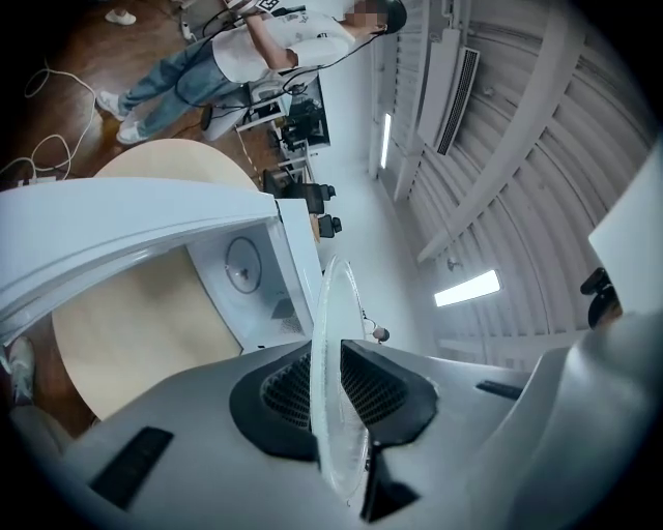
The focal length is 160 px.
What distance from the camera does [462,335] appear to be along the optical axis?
2.142m

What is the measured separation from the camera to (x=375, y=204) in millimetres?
3750

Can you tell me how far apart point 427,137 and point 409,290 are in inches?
106.65

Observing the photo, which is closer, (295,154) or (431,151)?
(431,151)

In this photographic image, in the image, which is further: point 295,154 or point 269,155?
point 295,154

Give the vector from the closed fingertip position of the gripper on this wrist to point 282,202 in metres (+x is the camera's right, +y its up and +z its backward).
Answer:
(-0.092, 0.160, -0.140)

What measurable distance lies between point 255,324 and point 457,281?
118.34 inches

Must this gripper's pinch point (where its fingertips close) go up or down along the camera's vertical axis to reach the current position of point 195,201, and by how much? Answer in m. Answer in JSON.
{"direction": "up", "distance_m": 0.095}

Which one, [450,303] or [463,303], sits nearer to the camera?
[450,303]

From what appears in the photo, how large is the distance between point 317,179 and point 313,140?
1.109 metres

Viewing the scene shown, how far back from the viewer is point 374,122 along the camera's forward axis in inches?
108.69

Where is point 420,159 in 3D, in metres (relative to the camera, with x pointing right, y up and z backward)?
(1.767, 2.108, -2.550)

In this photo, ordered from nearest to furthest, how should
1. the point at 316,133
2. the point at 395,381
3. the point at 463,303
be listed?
the point at 395,381
the point at 463,303
the point at 316,133

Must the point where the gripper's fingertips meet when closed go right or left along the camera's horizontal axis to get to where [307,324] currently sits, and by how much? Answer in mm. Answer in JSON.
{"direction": "left", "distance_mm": 63}

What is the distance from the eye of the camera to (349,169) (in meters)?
4.267

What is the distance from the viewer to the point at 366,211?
146.01 inches

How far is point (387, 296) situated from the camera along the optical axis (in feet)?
9.764

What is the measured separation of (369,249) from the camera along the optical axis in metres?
3.366

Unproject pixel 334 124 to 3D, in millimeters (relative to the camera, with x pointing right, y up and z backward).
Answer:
(54, 3435, -3074)

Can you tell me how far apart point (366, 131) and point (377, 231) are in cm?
264.9

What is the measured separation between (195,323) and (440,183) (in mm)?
3286

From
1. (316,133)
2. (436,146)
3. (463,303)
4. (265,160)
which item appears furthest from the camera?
(316,133)

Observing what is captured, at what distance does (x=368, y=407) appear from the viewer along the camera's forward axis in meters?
0.078

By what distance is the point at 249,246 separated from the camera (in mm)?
482

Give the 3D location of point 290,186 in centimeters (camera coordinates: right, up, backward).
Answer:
(-53.5, 101.2, -187.3)

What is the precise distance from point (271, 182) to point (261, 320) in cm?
174.5

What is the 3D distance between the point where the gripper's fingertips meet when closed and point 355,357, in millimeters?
23
